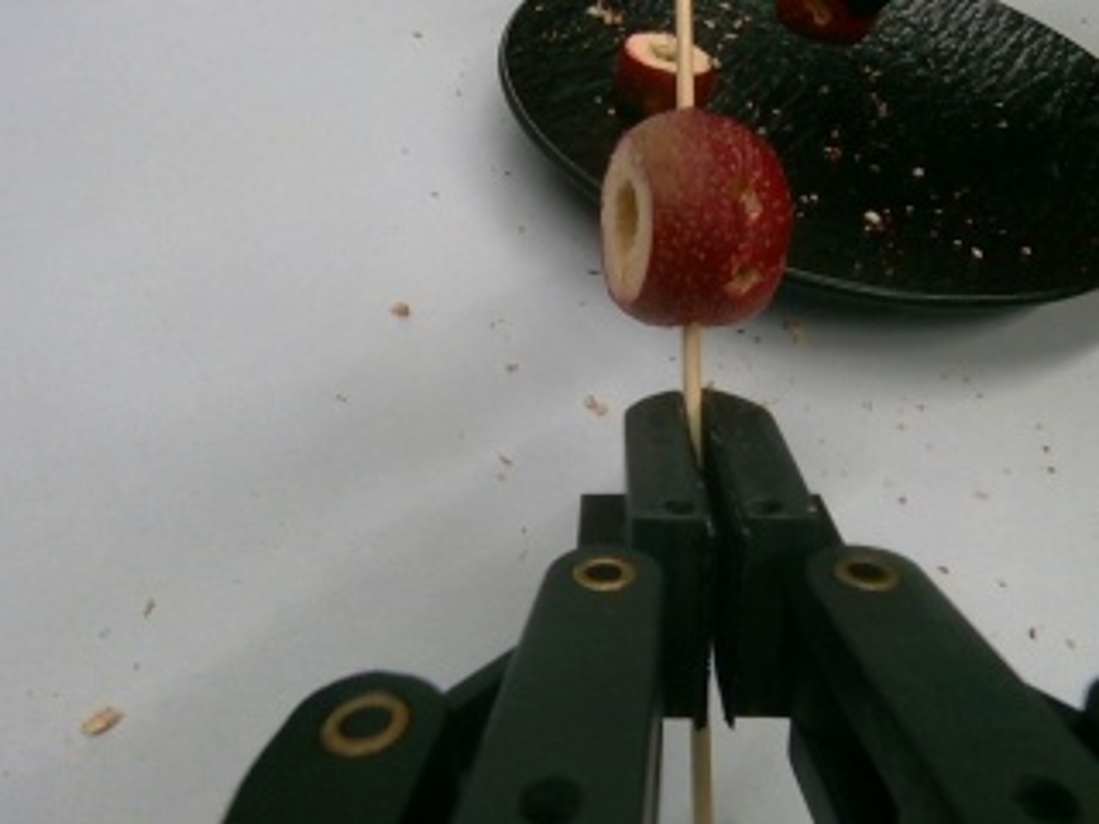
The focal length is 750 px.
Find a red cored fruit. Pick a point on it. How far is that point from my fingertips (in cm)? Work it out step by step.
Where the fingertips would meet: at (678, 461), depth ≈ 11.4 cm
Red cored fruit: at (692, 197), depth ≈ 8.0 cm
Forward = object depth − fingertip depth = 8.0 − 11.4 = -3.4 cm
Right of the fingertips ≈ -0.1 cm
Down from the fingertips ≈ -3.1 cm
Straight-line distance = √(forward² + right² + down²) = √((-3.4)² + (-0.1)² + (-3.1)²) = 4.6 cm
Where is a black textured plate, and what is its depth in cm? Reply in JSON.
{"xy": [987, 176], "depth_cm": 22.8}
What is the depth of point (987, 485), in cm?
16.5
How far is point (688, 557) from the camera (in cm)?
7.8
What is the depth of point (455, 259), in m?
0.195
